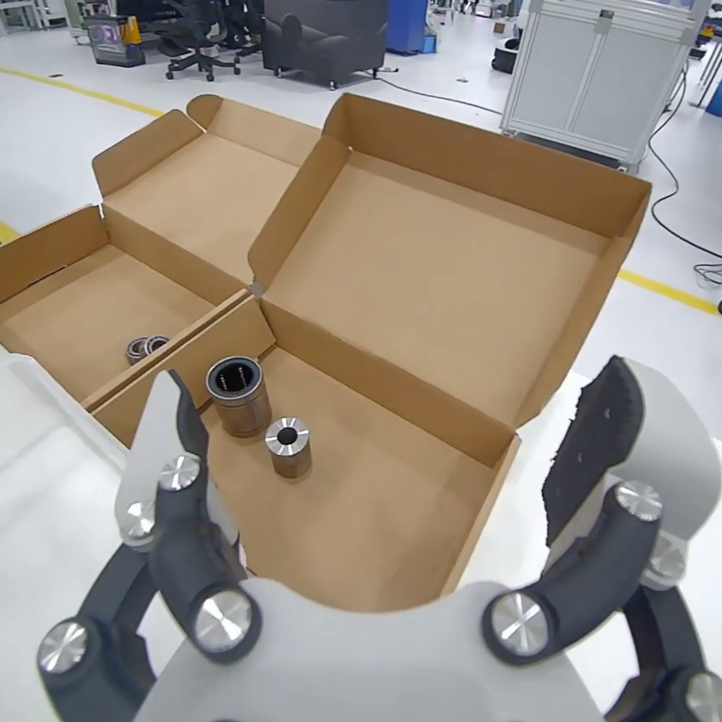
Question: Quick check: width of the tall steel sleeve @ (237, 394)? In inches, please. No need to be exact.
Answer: 2 inches or so.

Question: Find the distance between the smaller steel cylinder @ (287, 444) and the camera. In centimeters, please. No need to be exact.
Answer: Approximately 37 centimeters.

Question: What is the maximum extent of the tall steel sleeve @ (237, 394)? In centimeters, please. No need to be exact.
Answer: Roughly 8 centimeters.

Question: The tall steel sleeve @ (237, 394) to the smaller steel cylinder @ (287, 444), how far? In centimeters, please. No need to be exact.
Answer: The distance is about 7 centimeters.

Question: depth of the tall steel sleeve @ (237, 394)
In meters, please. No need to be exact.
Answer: About 0.35 meters from the camera.

